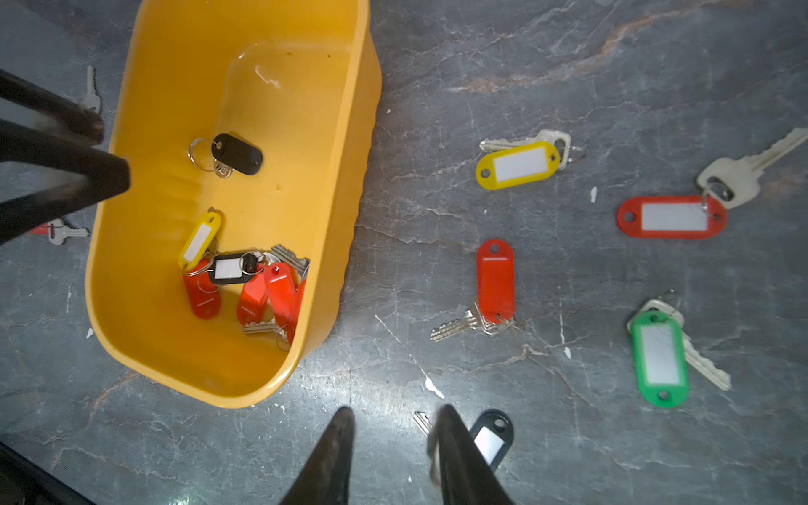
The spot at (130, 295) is 4 centimetres above the table.
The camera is 19 centimetres above the table.
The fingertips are 10 centimetres off the table.
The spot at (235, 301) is 0 centimetres above the table.
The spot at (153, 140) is 4 centimetres above the table.
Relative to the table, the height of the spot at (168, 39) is 5 centimetres.
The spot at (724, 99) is 0 centimetres above the table.
